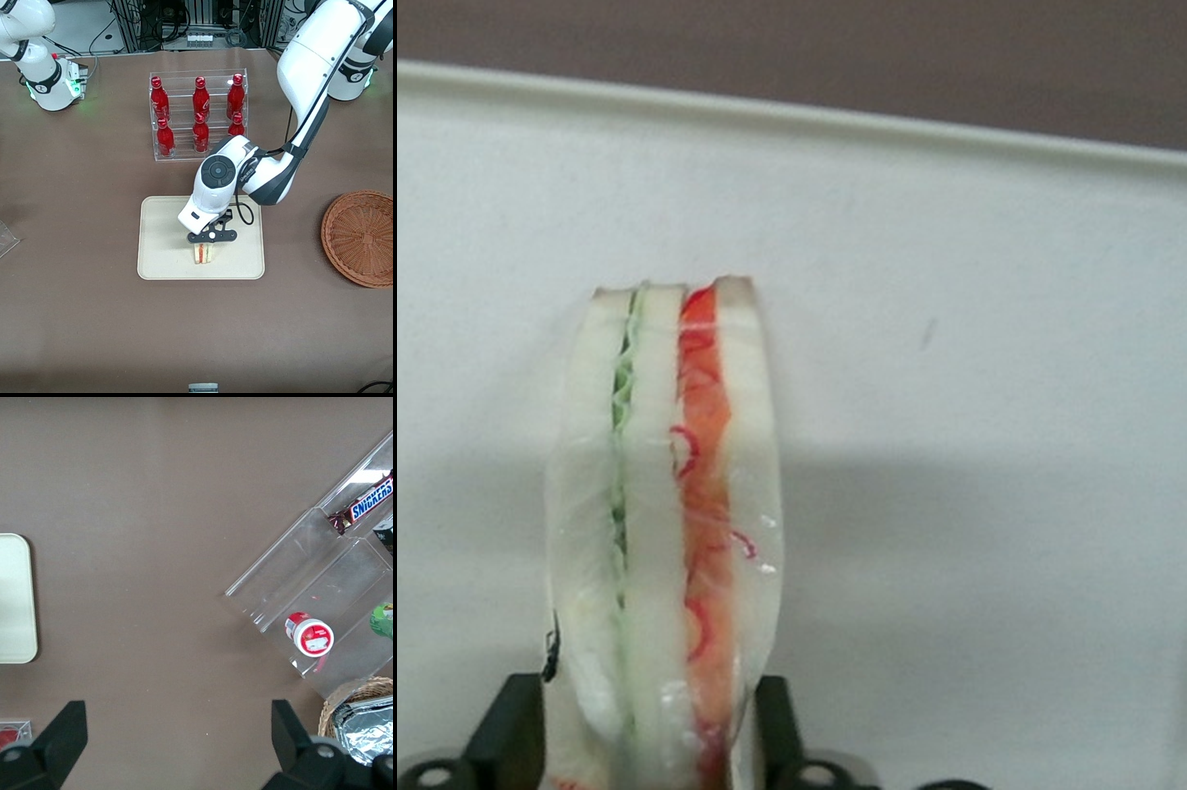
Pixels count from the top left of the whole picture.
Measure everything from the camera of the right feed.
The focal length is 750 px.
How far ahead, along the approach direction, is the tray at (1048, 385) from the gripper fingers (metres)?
0.077 m ahead.
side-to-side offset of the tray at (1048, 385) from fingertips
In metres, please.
Roughly 0.118 m right.
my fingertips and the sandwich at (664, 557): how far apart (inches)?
Roughly 1.4 in.
